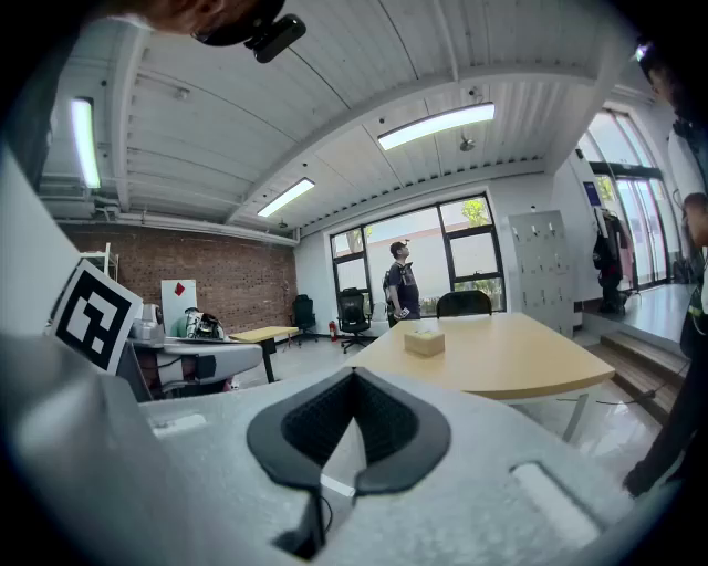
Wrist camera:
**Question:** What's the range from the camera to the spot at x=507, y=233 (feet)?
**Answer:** 5.6

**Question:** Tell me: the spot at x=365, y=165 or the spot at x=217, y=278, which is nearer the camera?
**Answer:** spot at x=365, y=165

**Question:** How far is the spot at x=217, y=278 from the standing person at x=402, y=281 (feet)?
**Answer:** 9.8

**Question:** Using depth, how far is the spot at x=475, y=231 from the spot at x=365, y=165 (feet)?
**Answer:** 6.5

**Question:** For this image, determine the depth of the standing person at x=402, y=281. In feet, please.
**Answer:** 5.6

